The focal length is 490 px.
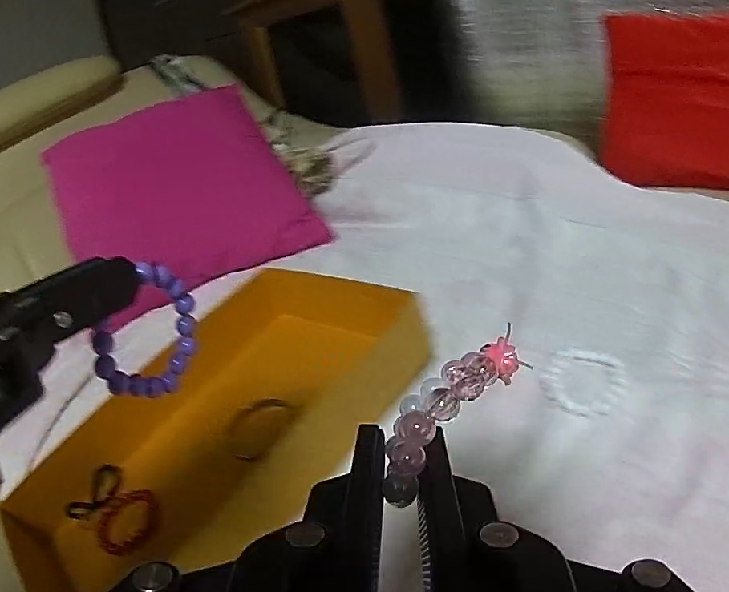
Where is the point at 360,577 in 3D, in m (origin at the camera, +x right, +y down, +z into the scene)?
(-0.001, 0.047, 0.074)

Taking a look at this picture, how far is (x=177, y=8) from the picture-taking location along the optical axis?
3.93 meters

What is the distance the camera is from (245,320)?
0.50 metres

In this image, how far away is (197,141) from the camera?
0.73m

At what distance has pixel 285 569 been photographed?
0.07 metres

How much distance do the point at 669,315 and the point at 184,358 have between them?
1.265ft

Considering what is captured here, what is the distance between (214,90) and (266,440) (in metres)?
0.69

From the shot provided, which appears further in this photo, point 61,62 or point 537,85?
point 61,62

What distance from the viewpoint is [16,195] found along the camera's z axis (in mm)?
735

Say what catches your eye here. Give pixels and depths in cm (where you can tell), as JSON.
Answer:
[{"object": "pink bead bracelet", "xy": [450, 399]}, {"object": "thin ring-shaped bangle", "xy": [261, 427]}, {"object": "pink sheet", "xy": [706, 505], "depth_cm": 22.0}, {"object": "purple bead bracelet", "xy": [147, 329]}, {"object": "red braided band", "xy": [128, 518]}, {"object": "orange box", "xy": [361, 306], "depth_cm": 43.6}]

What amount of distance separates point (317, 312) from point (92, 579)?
326 millimetres

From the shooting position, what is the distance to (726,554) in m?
0.19

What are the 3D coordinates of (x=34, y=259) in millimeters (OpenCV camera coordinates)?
(-540, -64, 676)

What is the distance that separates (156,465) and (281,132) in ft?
2.42

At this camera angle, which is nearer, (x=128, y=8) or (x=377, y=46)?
(x=377, y=46)

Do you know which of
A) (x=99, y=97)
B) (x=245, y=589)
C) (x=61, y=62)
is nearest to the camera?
(x=245, y=589)

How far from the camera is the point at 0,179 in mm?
734

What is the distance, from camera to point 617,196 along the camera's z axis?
61.2 cm
